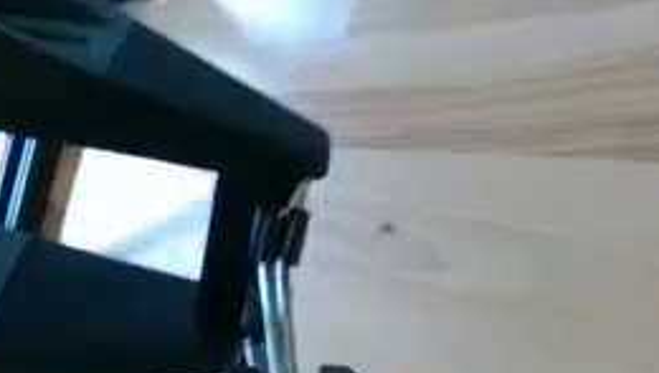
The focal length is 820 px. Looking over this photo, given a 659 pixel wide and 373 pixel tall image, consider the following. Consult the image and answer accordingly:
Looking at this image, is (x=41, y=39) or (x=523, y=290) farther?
(x=523, y=290)

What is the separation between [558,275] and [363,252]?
0.274 feet

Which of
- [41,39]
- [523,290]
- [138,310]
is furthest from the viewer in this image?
[523,290]

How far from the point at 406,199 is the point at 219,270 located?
17.9 centimetres

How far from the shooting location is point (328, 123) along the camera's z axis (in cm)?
34.8

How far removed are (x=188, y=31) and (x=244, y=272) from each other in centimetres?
36.5

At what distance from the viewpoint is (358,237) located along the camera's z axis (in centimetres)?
31.6

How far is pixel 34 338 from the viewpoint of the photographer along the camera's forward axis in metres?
0.130

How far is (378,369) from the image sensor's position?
289 millimetres

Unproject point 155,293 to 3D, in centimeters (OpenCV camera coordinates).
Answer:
(-3.1, 1.9, 14.4)

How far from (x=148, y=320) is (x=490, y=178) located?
0.164 m

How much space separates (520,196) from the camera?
0.265 meters

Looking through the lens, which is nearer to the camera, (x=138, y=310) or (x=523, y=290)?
(x=138, y=310)

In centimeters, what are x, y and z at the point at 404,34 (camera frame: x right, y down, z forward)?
(2.7, -5.7, 32.7)

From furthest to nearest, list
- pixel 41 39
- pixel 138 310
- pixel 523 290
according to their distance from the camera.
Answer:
pixel 523 290
pixel 138 310
pixel 41 39

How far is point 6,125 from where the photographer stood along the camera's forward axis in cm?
10.8

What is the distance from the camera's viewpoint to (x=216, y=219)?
0.126 m

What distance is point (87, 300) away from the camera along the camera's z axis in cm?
14.0

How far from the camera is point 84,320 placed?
5.33 inches

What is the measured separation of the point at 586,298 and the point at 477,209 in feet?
0.165

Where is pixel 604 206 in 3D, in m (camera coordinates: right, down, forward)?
(0.076, 0.006, 0.242)

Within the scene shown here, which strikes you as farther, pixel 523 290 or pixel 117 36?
pixel 523 290

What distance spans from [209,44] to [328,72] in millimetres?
115
